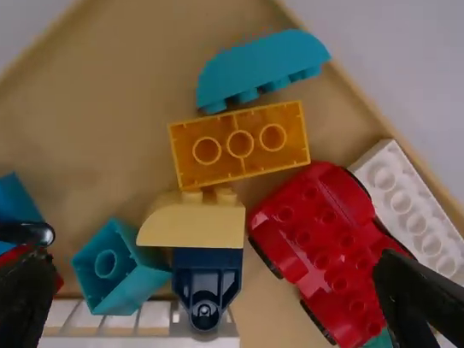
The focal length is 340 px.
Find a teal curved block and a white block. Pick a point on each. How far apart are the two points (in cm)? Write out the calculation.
Teal curved block: pixel (260, 68), depth ≈ 15.1 cm
White block: pixel (413, 211), depth ≈ 18.1 cm
Difference in the image plane ≈ 11.3 cm
Depth difference = 18.1 - 15.1 = 3.0 cm
Total distance = sqrt(difference in the image plane^2 + depth difference^2) = sqrt(11.3^2 + 3.0^2) = 11.7 cm
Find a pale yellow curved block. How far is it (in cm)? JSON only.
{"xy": [191, 225], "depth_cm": 15.3}
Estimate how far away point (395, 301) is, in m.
0.08
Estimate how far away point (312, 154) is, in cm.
18.9
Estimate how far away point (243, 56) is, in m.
0.15
